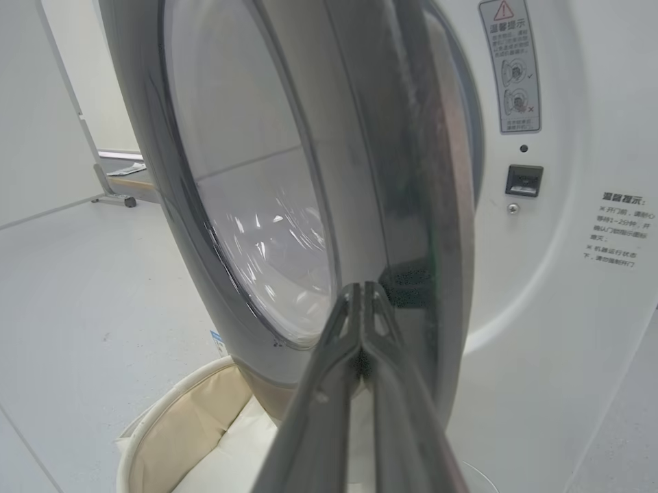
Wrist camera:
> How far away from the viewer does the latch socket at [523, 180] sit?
I'd estimate 223 millimeters.
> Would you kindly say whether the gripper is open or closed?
It looks closed.
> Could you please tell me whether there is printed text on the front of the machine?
Yes, there is.
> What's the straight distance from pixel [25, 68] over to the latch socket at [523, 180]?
Around 2192 millimeters, point to point.
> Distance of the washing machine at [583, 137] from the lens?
Estimated at 180 millimeters.
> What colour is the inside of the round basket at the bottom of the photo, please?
The inside of the basket is cream.
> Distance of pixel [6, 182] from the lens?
Estimated at 1646 millimeters.
